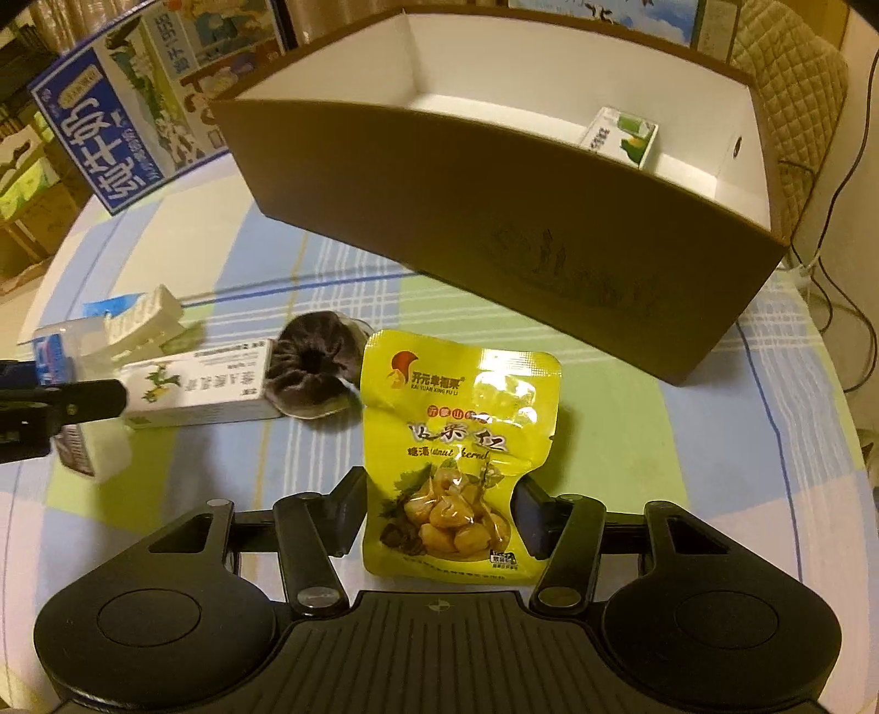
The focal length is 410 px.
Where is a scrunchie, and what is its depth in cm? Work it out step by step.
Location: (311, 374)
Edges: (302, 420), (329, 310)
Span in pixels = sqrt((329 - 302)^2 + (420 - 310)^2) = 113 px
Real span ≈ 5.9 cm
Distance = focal length * real span / span in pixels = 410 * 5.9 / 113 = 21.4 cm
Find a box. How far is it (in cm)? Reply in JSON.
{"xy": [495, 231], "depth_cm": 19.2}
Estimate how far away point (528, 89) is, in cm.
32.6
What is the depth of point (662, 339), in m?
0.186
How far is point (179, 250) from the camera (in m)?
0.311
